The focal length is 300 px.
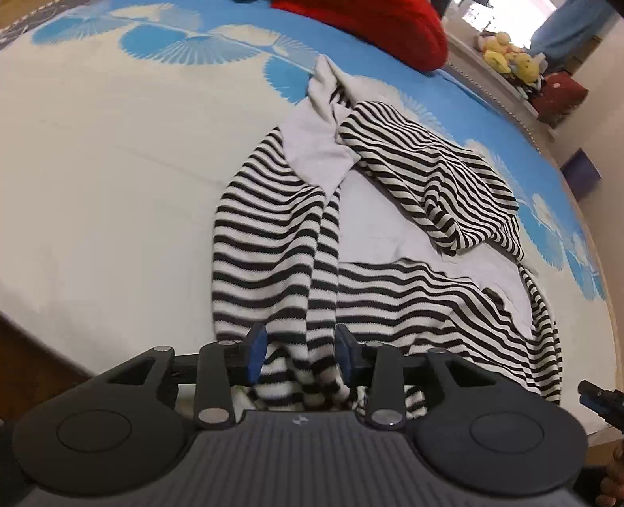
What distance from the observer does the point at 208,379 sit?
0.239ft

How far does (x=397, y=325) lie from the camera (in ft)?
0.846

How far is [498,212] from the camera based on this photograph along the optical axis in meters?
0.402

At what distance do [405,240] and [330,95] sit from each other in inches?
10.45

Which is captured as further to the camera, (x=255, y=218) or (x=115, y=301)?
(x=255, y=218)

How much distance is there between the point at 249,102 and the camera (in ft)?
1.205

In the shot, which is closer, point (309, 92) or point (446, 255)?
point (446, 255)

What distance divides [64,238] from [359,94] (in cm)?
46.2

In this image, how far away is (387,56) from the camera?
2.426ft

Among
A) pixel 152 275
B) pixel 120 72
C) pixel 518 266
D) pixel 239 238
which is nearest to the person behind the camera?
pixel 152 275

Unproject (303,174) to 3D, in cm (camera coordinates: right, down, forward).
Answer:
(-1.0, -8.7, 31.4)

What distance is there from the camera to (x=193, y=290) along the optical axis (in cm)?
21.9

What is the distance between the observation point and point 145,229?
0.744 feet

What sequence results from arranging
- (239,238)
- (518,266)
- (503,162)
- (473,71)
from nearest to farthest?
(239,238) → (518,266) → (503,162) → (473,71)

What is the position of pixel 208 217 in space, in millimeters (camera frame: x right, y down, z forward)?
(-96, -34, 260)

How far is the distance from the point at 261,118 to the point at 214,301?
0.853 feet

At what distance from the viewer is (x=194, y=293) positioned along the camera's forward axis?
218mm

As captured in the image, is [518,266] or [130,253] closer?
[130,253]

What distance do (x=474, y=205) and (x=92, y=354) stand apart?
47.8cm

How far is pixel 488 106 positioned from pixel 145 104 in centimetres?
123.2

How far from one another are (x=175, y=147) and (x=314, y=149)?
0.164m

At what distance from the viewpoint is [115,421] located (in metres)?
0.047

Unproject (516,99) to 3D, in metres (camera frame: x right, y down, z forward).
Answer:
(1.109, -0.835, 1.130)
